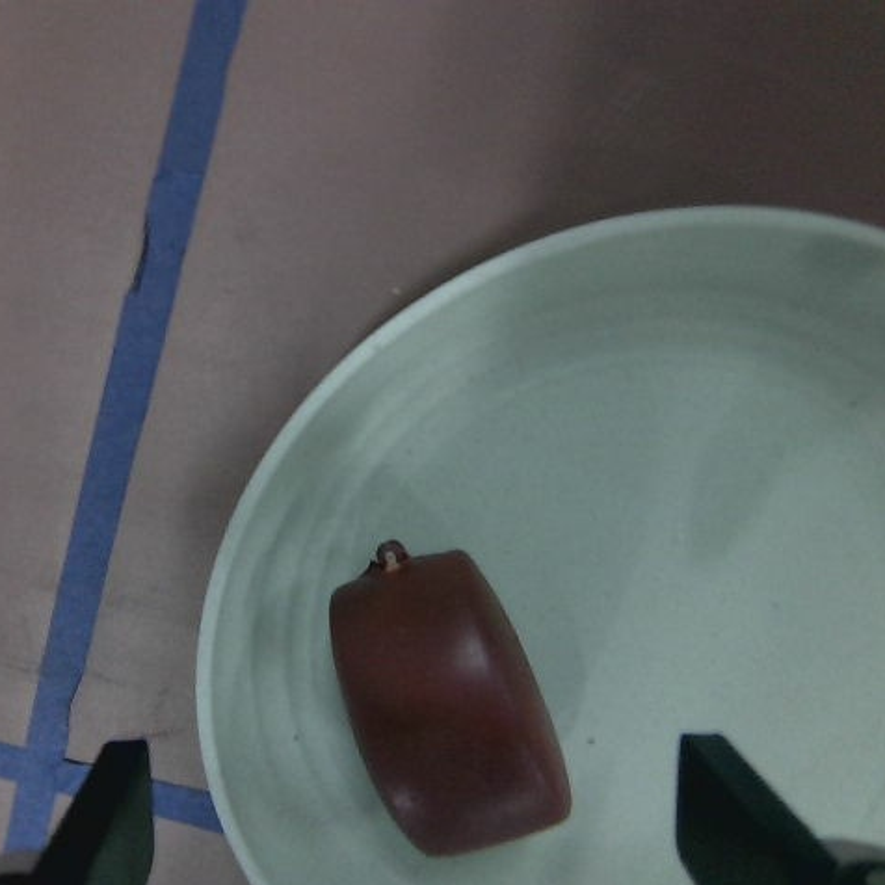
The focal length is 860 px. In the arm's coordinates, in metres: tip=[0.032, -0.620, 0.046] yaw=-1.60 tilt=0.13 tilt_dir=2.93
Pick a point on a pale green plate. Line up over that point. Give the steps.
Pale green plate: pixel (660, 417)
Going straight down, the gripper lands at: (406, 742)
Error right in the image ≈ 0.056 m
Error up in the image ≈ 0.056 m
Image right, in the arm's axes = (cos(yaw), sin(yaw)) = (cos(-1.60), sin(-1.60)) = (-0.029, -1.000)
Image up, in the arm's axes = (-sin(yaw), cos(yaw)) = (1.000, -0.029)
Move = error right · image right + error up · image up = 0.056 · (-0.029, -1.000) + 0.056 · (1.000, -0.029) = (0.054, -0.058) m
New position = tip + move = (0.032, -0.620) + (0.054, -0.058) = (0.086, -0.678) m
Length of the move = √(0.054² + (-0.058)²) = 0.079 m
Lined up before moving (within 0.02 m)? 0.079 ≥ 0.02, so no
